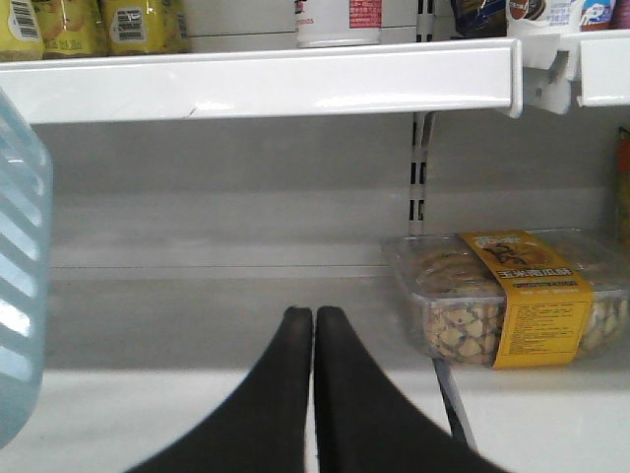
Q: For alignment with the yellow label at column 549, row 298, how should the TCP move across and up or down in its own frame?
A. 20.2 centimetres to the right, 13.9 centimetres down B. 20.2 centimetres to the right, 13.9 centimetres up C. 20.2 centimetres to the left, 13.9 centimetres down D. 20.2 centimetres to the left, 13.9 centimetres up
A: A
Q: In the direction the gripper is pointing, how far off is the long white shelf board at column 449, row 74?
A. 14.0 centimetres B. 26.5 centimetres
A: A
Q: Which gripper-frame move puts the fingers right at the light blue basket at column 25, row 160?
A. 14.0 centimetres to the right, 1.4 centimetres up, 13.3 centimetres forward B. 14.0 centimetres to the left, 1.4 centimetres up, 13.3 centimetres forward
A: B
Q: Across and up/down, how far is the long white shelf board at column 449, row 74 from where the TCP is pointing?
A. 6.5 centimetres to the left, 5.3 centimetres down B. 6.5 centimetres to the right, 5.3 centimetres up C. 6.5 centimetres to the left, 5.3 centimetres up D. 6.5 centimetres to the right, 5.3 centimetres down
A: B
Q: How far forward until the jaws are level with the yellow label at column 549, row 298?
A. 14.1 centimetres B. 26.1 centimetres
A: B
